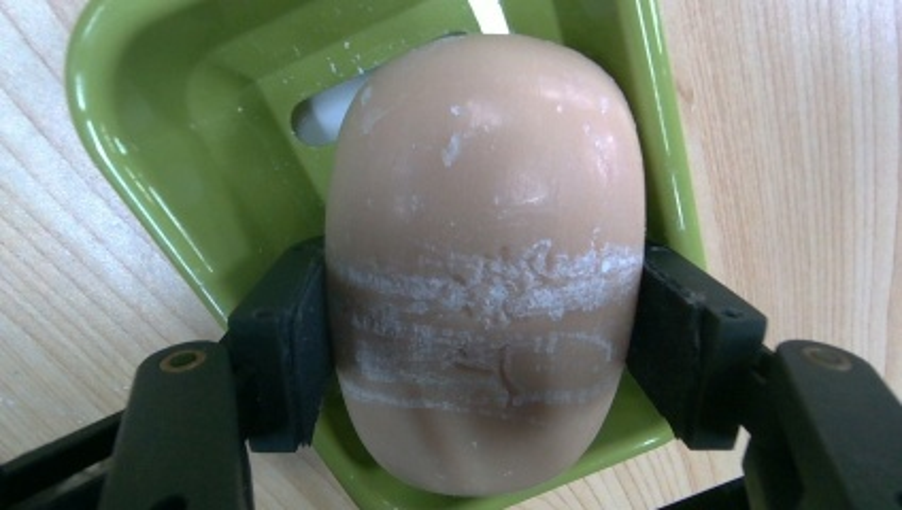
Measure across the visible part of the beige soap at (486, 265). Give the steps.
True span ≈ 5.4 cm
Edges: (328, 265), (641, 265)
Span in pixels = 641 − 328 = 313 px
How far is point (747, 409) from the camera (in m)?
0.069
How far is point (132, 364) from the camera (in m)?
0.129
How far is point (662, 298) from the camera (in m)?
0.078
